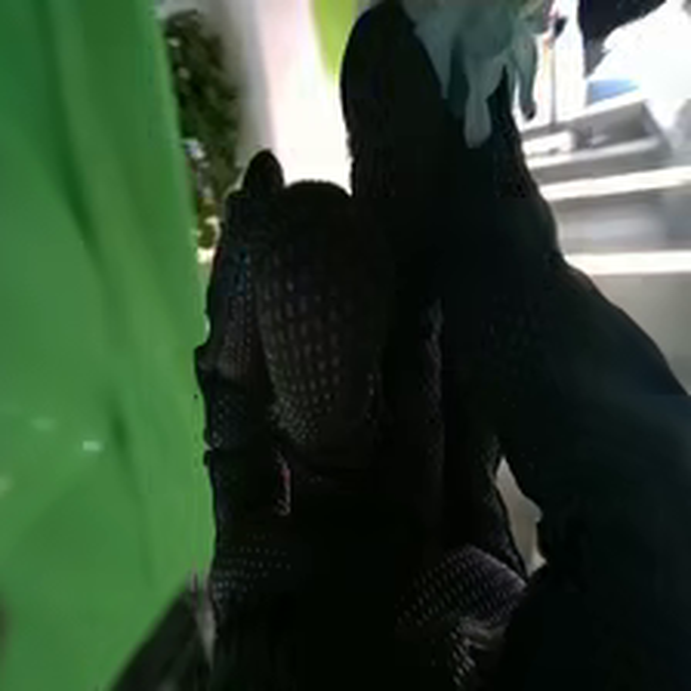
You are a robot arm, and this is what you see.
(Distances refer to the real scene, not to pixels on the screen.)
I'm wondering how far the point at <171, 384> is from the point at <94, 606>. approx. 47.4 centimeters
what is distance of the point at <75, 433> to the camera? approx. 105.5 centimeters
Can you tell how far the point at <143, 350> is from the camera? approx. 125.9 centimeters
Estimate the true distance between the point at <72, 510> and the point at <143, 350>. approx. 35.8 centimeters
